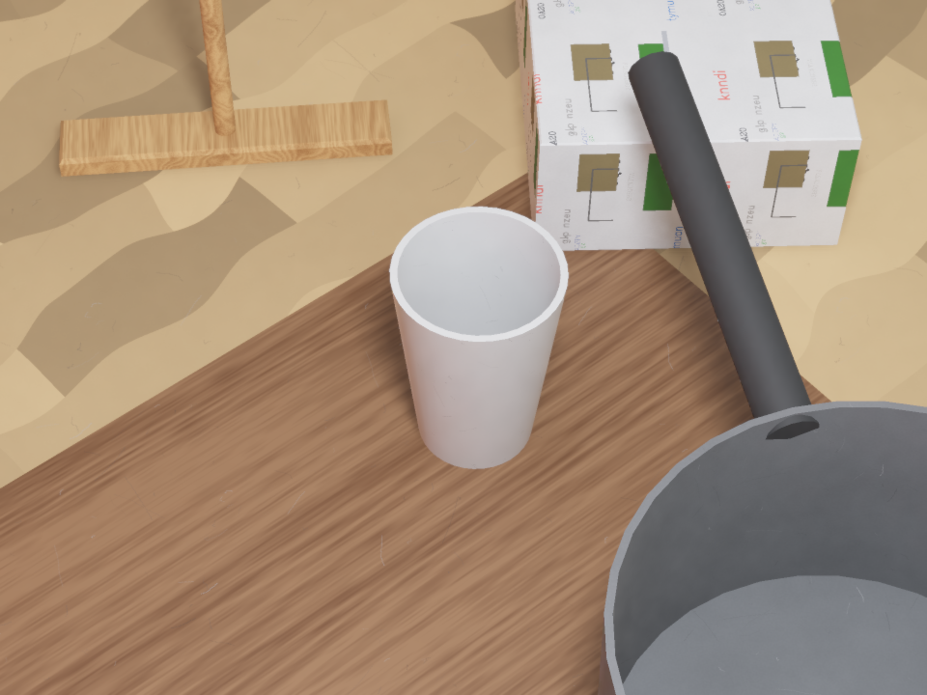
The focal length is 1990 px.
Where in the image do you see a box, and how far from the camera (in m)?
(743, 98), 0.897 m

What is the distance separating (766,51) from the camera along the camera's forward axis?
36.08 inches

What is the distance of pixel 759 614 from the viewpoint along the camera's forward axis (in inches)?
31.75

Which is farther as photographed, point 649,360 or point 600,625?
point 649,360

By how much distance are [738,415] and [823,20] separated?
19.7cm

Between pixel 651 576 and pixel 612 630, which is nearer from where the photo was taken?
pixel 612 630

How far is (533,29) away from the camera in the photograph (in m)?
0.92

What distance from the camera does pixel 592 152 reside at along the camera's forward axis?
88.2cm

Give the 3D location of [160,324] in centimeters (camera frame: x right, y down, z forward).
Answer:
(-13.8, -1.0, 90.5)

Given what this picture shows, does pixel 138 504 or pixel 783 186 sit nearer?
pixel 138 504

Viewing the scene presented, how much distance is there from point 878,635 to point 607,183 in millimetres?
237

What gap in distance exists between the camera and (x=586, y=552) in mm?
829

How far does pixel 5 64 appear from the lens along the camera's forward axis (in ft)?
3.32

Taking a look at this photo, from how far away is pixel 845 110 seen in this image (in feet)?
2.93

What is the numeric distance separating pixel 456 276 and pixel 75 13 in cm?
31.6

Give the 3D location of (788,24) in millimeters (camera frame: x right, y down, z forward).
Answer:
(152, -151, 928)

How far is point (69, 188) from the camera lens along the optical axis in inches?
37.68

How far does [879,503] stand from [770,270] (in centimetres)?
18.1
